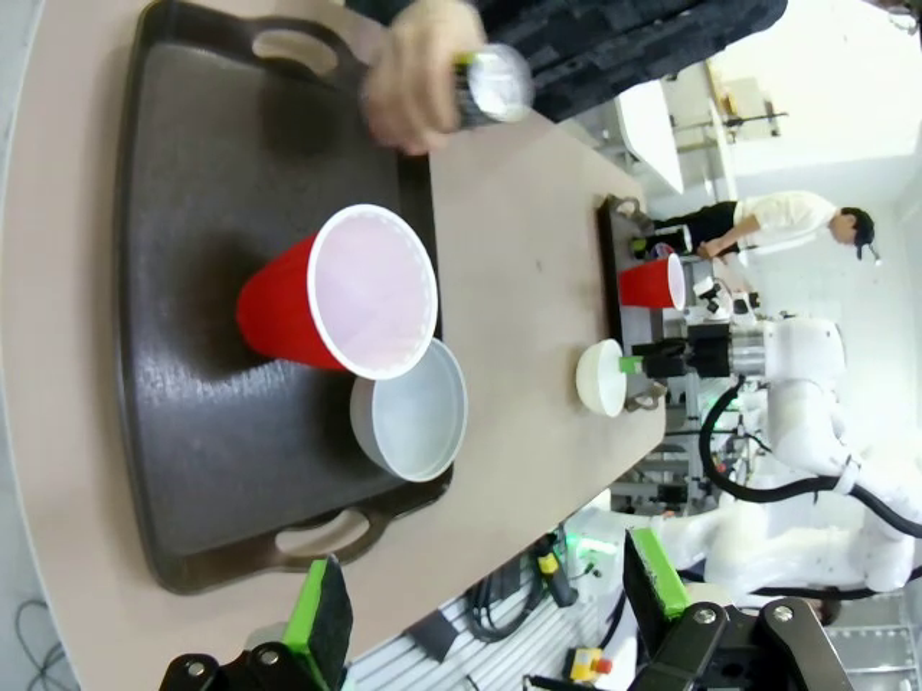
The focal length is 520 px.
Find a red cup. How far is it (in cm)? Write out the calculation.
Position in the image: (347, 301)
Endpoints: (262, 268), (437, 306)
Apparent size = √((437 - 262)² + (306 - 268)²) = 179 px
True size ≈ 11.4 cm
Depth = focal length × true size / apparent size = 520 × 11.4 / 179 = 33.1 cm
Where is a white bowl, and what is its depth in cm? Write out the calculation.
Position in the image: (600, 377)
Endpoints: (601, 341), (601, 413)
Apparent size = 413 - 341 = 72 px
True size ≈ 10.7 cm
Depth = focal length × true size / apparent size = 520 × 10.7 / 72 = 77.3 cm
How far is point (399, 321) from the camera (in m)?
0.328
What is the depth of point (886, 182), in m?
2.909
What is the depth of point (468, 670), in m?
0.755
